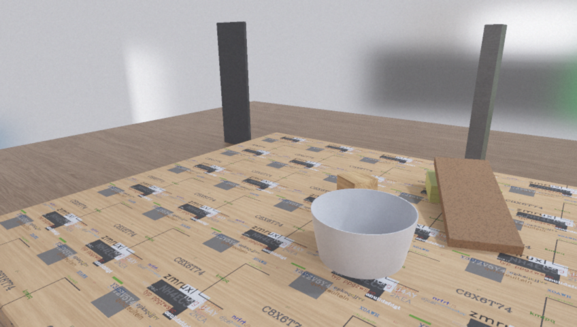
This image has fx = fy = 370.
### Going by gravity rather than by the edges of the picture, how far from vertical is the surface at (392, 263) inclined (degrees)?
11

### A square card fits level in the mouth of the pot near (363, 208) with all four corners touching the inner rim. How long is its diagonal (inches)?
5.0

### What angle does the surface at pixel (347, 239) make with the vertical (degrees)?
7

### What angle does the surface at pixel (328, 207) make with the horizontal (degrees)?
81

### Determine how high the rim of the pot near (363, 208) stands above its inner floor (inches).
2.4

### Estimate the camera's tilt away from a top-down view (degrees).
71

